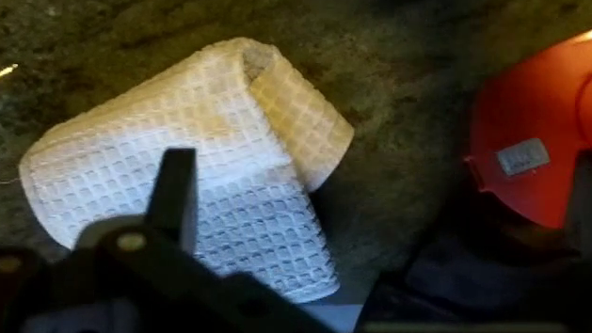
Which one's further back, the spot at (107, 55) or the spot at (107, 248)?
spot at (107, 55)
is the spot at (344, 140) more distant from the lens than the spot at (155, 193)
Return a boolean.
true
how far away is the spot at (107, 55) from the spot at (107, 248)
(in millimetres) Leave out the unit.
495
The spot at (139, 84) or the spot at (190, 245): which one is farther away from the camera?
spot at (139, 84)
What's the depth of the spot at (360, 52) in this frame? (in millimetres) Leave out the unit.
595
